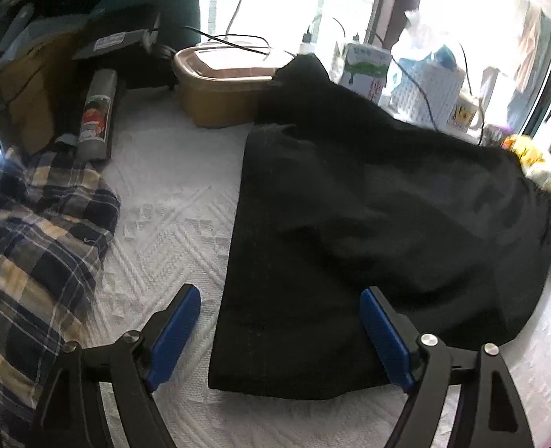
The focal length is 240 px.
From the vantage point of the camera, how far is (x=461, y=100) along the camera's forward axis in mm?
282

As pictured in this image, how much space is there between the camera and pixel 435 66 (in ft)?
0.759

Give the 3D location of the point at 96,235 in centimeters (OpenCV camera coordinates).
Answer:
(-10.3, 0.6, 11.0)

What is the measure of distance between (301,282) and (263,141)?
4.42 inches

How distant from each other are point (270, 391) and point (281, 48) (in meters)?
0.351

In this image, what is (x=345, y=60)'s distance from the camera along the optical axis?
0.213 metres

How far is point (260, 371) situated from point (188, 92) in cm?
22.6

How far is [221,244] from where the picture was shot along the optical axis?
0.138 m

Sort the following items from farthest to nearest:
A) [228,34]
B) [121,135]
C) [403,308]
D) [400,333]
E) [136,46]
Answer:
[228,34]
[121,135]
[136,46]
[403,308]
[400,333]

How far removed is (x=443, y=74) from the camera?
23.8 centimetres

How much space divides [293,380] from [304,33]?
38.4 cm

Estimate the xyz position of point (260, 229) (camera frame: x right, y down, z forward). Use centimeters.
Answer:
(-0.9, 0.3, 13.4)

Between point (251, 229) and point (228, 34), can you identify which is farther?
point (228, 34)

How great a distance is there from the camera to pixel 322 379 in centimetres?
8.7

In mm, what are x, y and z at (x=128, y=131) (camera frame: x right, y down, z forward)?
(-154, -97, 204)

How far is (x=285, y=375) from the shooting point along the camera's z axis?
0.087 m

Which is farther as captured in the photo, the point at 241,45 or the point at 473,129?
the point at 473,129

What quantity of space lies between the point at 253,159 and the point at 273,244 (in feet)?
0.230

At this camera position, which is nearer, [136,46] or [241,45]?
[136,46]

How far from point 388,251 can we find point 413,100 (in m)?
0.302

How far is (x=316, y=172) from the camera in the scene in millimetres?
161

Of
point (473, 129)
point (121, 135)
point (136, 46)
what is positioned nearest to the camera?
point (136, 46)

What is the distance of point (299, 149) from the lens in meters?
0.176
